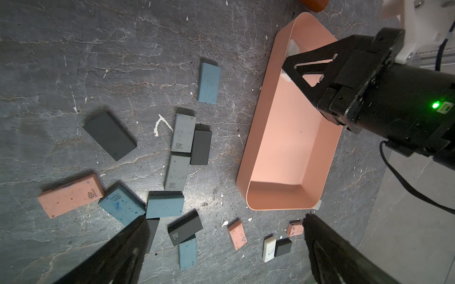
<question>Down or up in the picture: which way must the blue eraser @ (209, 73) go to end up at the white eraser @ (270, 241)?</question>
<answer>Down.</answer>
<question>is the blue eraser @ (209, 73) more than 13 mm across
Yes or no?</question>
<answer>Yes.</answer>
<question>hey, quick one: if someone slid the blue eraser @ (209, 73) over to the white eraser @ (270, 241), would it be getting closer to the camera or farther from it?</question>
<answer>Farther.</answer>
